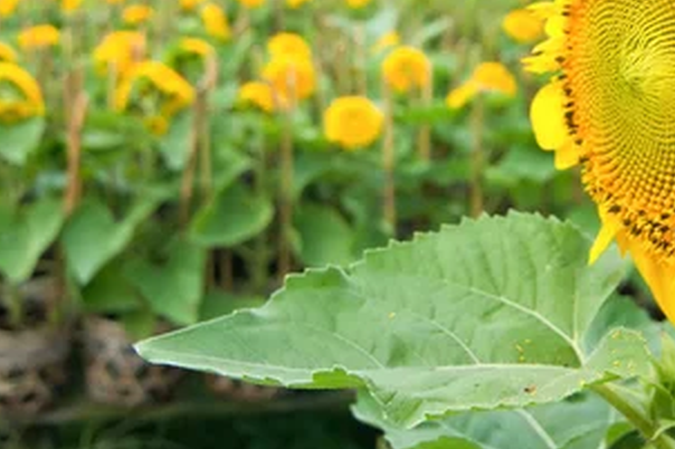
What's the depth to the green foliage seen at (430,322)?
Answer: 0.543 m
